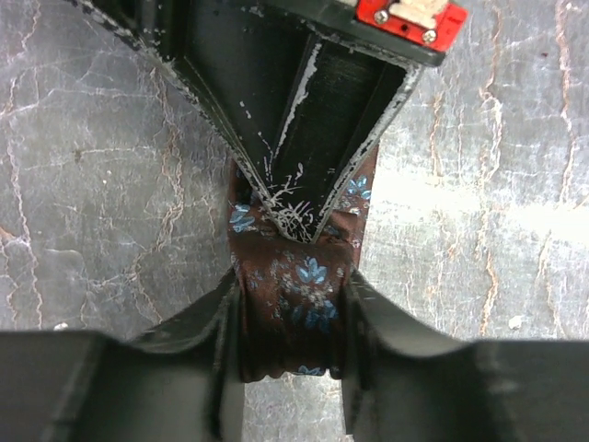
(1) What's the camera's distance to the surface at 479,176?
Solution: 16.9 cm.
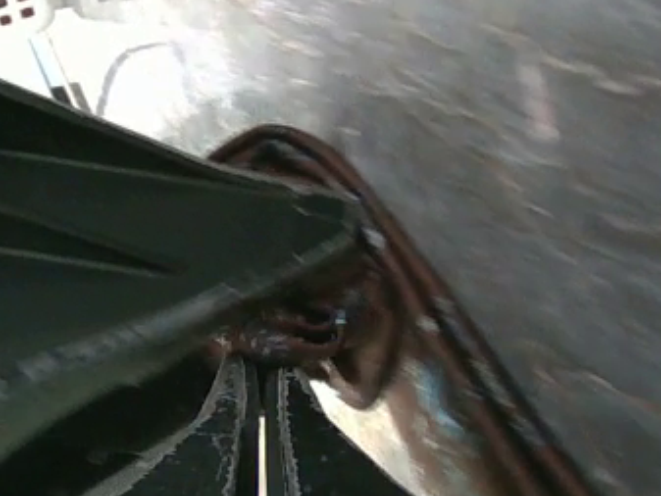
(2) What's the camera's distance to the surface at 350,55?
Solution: 14.2 cm.
